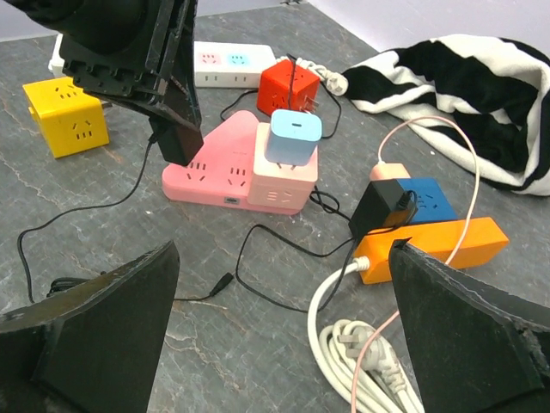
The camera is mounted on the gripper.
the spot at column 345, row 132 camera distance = 0.529 m
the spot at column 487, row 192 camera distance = 0.499 m
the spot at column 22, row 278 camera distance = 0.319 m
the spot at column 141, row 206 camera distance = 0.387 m
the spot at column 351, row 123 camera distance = 0.547 m
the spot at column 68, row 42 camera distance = 0.248 m
